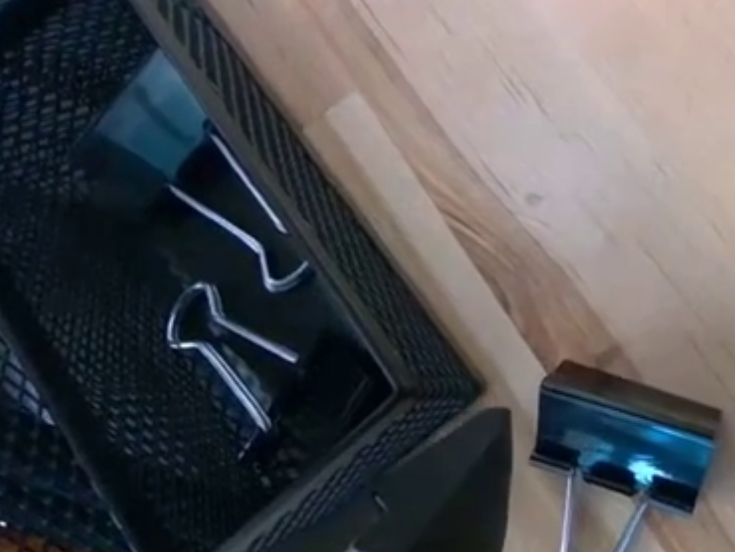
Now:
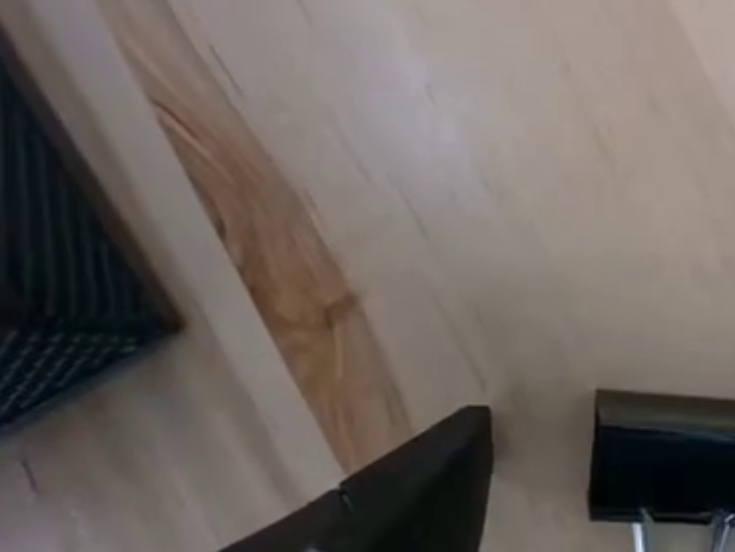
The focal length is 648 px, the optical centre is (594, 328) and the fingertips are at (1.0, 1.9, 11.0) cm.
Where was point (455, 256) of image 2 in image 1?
[700, 299]
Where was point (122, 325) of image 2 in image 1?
[456, 389]
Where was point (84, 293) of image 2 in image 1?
[437, 367]
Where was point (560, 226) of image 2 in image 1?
out of view
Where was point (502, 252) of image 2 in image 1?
out of view
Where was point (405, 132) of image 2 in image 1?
[644, 201]
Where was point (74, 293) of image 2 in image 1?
[434, 368]
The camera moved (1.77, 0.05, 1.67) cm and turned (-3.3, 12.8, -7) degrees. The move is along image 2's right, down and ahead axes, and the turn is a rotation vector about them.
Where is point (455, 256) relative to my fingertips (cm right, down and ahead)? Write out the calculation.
Match in image 1: (700, 299)
Lens distortion: small
Corrected for the turn = (700, 299) rotated by (3.3, -12.8, 7) degrees = (560, 266)
Parallax in x = 560 - 455 = 105 px
Pixels from centre = 560 - 594 = -34 px
Depth = (focal length * move right - pixels from centre * move ahead) / parallax = (648 * 1.77 - (-34) * 1.67) / 105 = (1146.96 - (-56.78)) / 105 = 1203.74 / 105 = 11.5 cm
Right of the camera = (x - centre x) * depth / focal length = (455 - 594) * 11.5 / 648 = -2.5 cm
Down from the camera = (y - centre y) * depth / focal length = (256 - 328) * 11.5 / 648 = -1.3 cm
Offset = (right, down, depth) - fingertips = (-2.5, -1.3, 11.5) - (1.0, 1.9, 11.0) = (-3.5, -3.2, 0.5) cm
Between the fingers? no
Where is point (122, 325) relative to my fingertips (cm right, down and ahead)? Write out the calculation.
Match in image 1: (456, 389)
Lens distortion: small
Corrected for the turn = (456, 389) rotated by (3.3, -12.8, 7) degrees = (291, 327)
Parallax in x = 291 - 122 = 169 px
Pixels from centre = 291 - 594 = -303 px
Depth = (focal length * move right - pixels from centre * move ahead) / parallax = (648 * 1.77 - (-303) * 1.67) / 169 = (1146.96 - (-506.01)) / 169 = 1652.97 / 169 = 9.8 cm
Right of the camera = (x - centre x) * depth / focal length = (122 - 594) * 9.8 / 648 = -7.1 cm
Down from the camera = (y - centre y) * depth / focal length = (325 - 328) * 9.8 / 648 = 0.0 cm
Offset = (right, down, depth) - fingertips = (-7.1, 0.0, 9.8) - (1.0, 1.9, 11.0) = (-8.1, -1.9, -1.2) cm
Between the fingers? no
